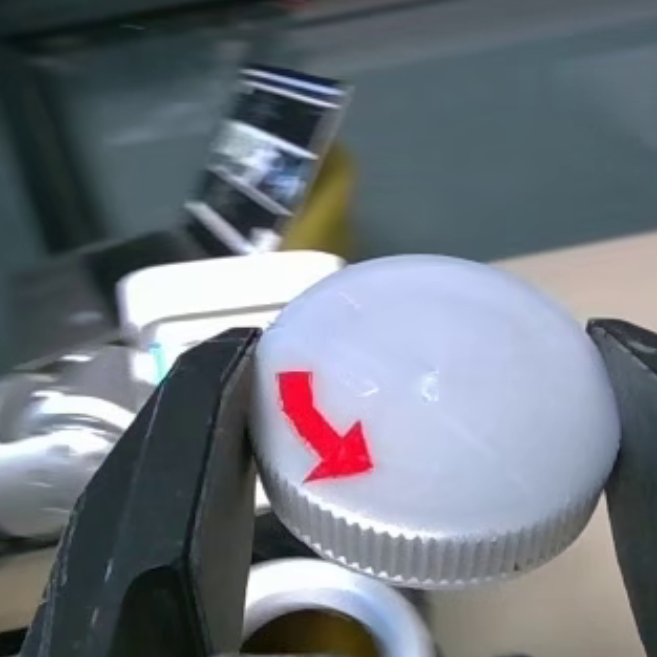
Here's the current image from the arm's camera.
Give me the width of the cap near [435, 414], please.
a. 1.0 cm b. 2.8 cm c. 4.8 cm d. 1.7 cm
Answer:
c.
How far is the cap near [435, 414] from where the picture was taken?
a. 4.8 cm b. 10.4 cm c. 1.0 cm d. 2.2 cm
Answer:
b.
